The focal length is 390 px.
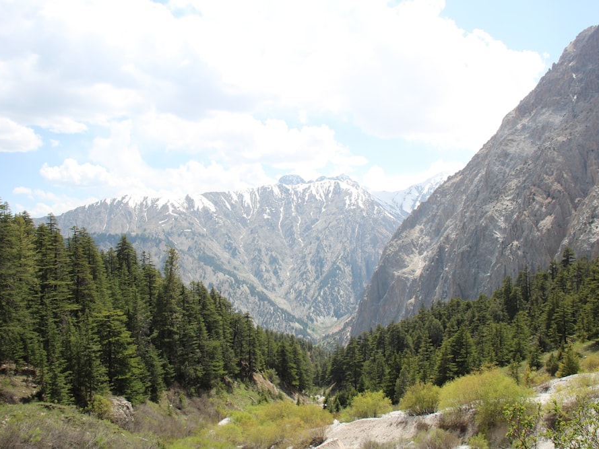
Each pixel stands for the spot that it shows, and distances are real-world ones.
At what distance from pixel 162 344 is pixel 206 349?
6.65 metres

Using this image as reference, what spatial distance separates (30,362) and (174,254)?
2088 cm

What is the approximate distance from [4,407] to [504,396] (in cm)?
2878

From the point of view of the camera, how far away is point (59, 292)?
38032mm

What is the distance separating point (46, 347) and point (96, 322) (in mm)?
4039

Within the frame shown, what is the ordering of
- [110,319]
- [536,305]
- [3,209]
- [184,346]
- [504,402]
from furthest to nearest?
[536,305] > [184,346] > [110,319] > [3,209] > [504,402]

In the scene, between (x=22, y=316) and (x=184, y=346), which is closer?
(x=22, y=316)

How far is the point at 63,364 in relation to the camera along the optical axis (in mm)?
30295

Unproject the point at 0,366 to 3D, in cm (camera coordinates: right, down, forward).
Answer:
(-2160, 1027, 2836)

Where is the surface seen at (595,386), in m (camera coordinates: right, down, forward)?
(14.90, 8.16, 19.82)

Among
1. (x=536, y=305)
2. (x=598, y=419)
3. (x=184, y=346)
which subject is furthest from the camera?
(x=536, y=305)

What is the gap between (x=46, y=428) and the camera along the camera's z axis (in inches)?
855

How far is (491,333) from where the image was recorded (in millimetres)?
62859

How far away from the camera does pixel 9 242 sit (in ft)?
90.9

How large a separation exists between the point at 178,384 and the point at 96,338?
16853mm

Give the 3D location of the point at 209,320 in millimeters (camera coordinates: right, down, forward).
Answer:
(-14302, 15275, 62773)

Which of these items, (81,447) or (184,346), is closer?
(81,447)

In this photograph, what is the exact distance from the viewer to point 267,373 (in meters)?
79.8

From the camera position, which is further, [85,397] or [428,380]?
[428,380]

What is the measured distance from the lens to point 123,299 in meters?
47.8

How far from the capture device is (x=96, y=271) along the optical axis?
49901 mm

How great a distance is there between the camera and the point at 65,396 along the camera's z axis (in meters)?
28.5

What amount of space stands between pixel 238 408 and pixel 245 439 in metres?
19.2
